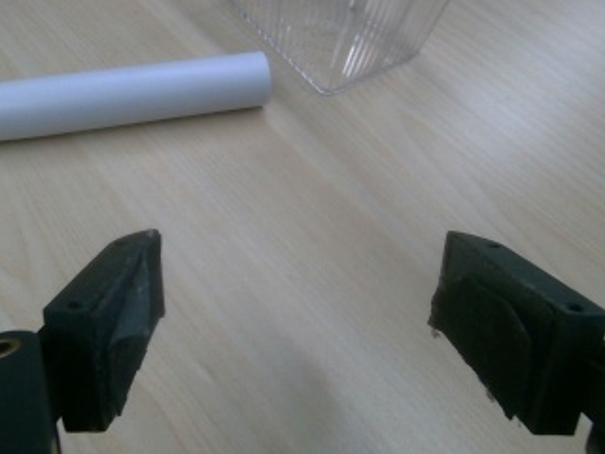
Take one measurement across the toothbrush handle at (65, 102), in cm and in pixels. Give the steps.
Actual size ≈ 2.3 cm
Edges: (62, 76), (69, 130)
Size in the image = √((69 - 62)² + (130 - 76)²) = 54 px
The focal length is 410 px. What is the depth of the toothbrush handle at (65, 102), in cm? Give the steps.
Distance = focal length · actual size / size in the image = 410 · 2.3 / 54 = 17.5 cm
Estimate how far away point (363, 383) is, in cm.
15.3
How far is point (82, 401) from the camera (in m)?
0.067
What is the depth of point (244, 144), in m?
0.200
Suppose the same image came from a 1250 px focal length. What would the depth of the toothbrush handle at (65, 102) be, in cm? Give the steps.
Distance = focal length · actual size / size in the image = 1250 · 2.3 / 54 = 53.2 cm
